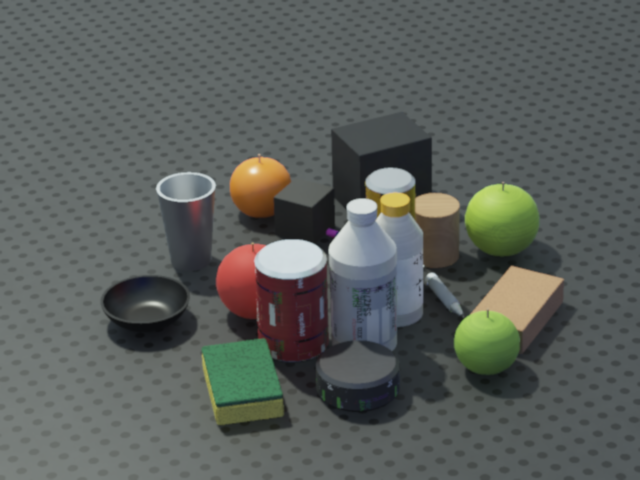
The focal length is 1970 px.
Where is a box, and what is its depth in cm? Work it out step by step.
Position in the image: (378, 152)
Edges: (332, 167), (431, 151)
Apparent span = sqrt((431 - 332)**2 + (167 - 151)**2) = 100 px
Real span ~ 12.2 cm
Distance = focal length * real span / apparent span = 1970 * 12.2 / 100 = 240.3 cm
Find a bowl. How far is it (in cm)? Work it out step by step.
Position in the image: (145, 302)
Edges: (100, 303), (187, 303)
Apparent span = 187 - 100 = 87 px
Real span ~ 9.3 cm
Distance = focal length * real span / apparent span = 1970 * 9.3 / 87 = 210.6 cm
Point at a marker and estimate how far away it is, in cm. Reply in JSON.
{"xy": [444, 294], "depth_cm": 213.0}
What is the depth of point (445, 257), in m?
2.195
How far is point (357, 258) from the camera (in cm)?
199.0
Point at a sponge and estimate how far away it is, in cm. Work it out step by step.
Position in the image: (242, 382)
Edges: (207, 386), (277, 376)
Apparent span = sqrt((277 - 207)**2 + (386 - 376)**2) = 71 px
Real span ~ 7.0 cm
Distance = focal length * real span / apparent span = 1970 * 7.0 / 71 = 194.2 cm
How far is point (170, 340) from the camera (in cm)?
209.0
